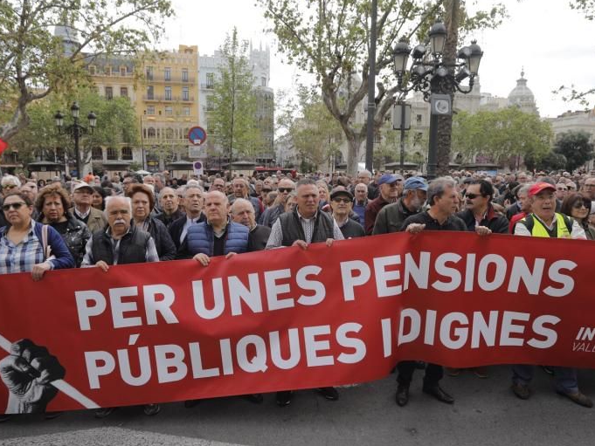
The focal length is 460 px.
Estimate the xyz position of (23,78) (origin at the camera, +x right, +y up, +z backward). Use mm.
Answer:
(-8439, 4419, -14055)

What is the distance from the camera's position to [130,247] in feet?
12.0

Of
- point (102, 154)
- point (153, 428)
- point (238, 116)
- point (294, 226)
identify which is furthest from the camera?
point (102, 154)

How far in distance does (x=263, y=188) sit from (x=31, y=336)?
6.84 m

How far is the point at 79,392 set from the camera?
11.0 ft

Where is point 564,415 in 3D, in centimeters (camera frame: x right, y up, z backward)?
(206, -149, -354)

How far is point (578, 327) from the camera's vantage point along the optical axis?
367cm

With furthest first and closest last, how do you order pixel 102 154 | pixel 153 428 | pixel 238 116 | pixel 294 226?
pixel 102 154 → pixel 238 116 → pixel 294 226 → pixel 153 428

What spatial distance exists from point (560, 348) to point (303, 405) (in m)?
2.11

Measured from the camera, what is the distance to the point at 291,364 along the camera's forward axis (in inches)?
137

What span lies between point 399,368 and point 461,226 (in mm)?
1290

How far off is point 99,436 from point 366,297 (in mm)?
2200

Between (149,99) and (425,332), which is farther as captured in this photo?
(149,99)

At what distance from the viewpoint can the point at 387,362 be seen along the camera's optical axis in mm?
3568

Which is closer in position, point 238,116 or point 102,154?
point 238,116

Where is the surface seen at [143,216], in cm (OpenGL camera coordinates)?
(-145, 5, -428)

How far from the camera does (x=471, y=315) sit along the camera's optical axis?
3.67 m

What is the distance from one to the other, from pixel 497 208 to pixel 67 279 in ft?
15.7

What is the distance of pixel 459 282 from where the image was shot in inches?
143

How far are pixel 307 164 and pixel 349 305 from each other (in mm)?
63167

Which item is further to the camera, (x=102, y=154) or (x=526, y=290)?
(x=102, y=154)

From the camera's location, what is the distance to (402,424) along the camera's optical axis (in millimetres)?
3394

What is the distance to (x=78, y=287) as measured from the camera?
3326 mm
